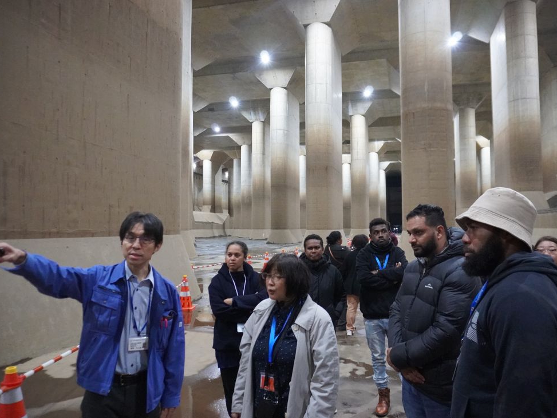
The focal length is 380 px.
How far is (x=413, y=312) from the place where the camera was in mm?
2598

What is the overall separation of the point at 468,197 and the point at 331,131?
15.9m

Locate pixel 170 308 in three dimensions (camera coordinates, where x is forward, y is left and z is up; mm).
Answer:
(2434, 676, -626)

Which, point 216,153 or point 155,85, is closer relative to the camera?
point 155,85

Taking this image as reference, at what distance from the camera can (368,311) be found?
13.4ft

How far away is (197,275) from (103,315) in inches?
406

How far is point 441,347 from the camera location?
7.79 feet

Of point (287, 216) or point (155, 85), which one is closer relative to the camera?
point (155, 85)

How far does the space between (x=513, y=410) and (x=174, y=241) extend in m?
7.51

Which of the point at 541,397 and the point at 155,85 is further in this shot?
the point at 155,85

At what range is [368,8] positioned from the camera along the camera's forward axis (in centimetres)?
2028

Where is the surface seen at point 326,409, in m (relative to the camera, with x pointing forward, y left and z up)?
(2.20, -0.27, -1.15)

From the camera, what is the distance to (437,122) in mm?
13440

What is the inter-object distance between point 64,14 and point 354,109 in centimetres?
3034

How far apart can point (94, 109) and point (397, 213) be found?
224 feet

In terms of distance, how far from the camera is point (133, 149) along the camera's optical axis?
6.97 m

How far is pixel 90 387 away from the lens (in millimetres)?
2179

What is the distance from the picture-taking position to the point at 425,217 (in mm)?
2747

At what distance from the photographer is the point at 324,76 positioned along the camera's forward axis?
20.2 m

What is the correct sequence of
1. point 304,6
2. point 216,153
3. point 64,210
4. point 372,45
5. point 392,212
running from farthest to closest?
point 392,212
point 216,153
point 372,45
point 304,6
point 64,210

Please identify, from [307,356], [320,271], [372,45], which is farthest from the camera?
[372,45]

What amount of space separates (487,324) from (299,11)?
2163 centimetres

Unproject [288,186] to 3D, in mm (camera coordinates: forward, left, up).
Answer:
(27303, -752, 1567)
